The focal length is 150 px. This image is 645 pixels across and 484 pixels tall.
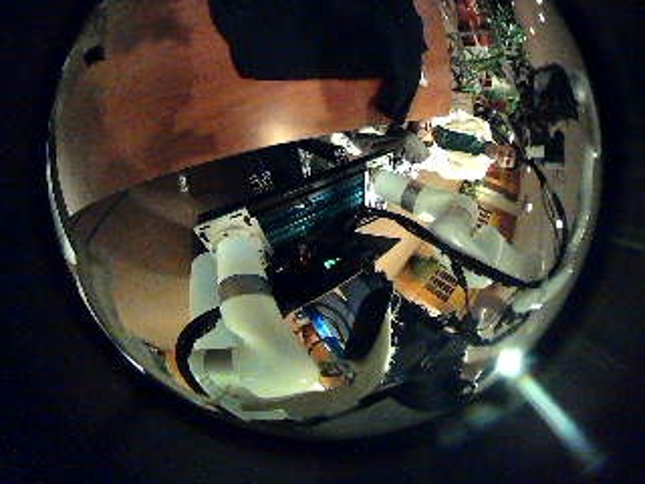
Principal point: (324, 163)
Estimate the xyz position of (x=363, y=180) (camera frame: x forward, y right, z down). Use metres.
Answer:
(0.462, 0.120, 0.053)

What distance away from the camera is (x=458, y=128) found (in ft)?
2.838

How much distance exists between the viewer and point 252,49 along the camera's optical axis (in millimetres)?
175

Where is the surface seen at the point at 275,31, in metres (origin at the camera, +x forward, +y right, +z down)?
(0.180, -0.077, -0.203)

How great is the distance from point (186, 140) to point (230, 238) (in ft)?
0.679

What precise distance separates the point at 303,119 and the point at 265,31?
6.30 inches

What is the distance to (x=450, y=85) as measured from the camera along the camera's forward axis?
1.859 feet

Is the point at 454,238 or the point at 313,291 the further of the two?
the point at 313,291

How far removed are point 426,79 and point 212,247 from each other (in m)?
0.786

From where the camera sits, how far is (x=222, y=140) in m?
0.200

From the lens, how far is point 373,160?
18.04 inches

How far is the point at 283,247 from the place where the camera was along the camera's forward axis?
37.6cm

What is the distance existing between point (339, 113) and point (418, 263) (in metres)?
5.039

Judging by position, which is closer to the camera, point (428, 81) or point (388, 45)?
point (388, 45)

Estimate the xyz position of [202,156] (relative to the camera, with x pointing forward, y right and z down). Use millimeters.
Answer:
(188, -182, -10)

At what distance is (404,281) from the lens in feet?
10.538

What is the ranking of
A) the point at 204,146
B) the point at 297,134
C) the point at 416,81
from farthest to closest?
the point at 416,81 → the point at 297,134 → the point at 204,146

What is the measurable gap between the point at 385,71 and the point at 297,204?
38.8 cm

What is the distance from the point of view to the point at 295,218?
0.372 metres

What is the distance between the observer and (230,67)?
175 mm

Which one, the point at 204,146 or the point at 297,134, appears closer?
the point at 204,146

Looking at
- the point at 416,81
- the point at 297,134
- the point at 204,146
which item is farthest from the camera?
the point at 416,81

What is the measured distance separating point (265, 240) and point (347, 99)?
373 mm
